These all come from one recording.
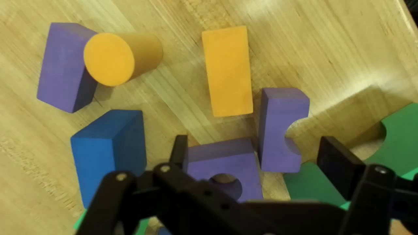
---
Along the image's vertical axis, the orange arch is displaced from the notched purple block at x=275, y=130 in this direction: up.
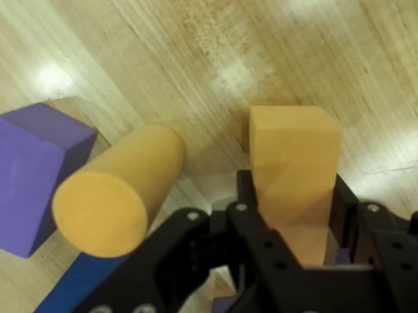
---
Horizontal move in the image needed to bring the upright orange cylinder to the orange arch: right.
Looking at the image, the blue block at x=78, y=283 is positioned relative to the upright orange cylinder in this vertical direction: down.
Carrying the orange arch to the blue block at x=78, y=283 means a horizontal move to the left in the frame.
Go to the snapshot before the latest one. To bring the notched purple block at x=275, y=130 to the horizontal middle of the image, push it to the left.
